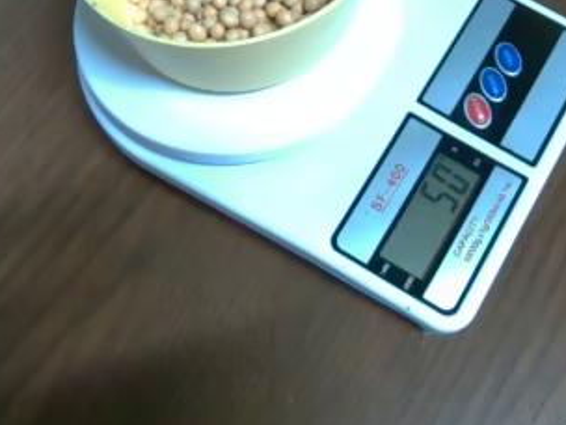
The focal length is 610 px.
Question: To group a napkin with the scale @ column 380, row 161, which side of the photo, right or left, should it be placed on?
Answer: right

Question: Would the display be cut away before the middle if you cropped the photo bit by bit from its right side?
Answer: yes

